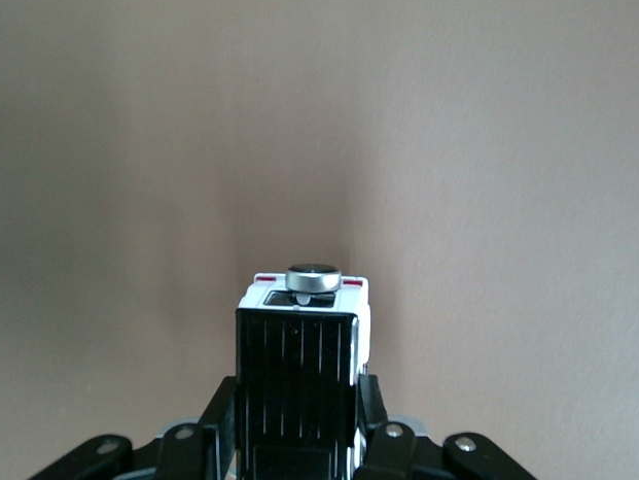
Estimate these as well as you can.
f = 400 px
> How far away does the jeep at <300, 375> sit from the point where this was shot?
12.9 centimetres.
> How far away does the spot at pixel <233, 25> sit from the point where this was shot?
17.9 centimetres.
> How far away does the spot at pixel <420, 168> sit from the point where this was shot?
17.5 centimetres.
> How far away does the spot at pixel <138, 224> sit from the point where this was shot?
19.7 centimetres.
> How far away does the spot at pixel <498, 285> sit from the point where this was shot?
17.8 centimetres.
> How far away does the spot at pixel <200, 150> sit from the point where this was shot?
18.8 centimetres.
